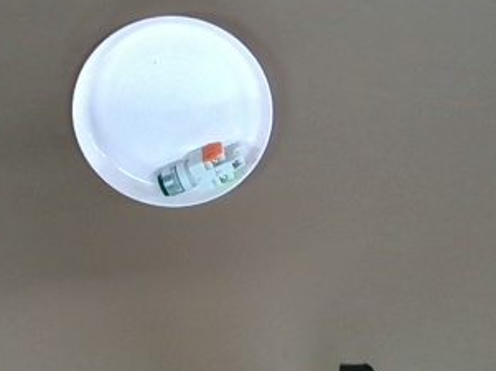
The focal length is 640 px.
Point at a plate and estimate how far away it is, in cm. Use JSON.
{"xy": [168, 86], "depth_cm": 59.6}
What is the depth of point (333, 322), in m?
0.690
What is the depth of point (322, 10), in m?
0.572
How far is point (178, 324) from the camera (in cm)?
69.3
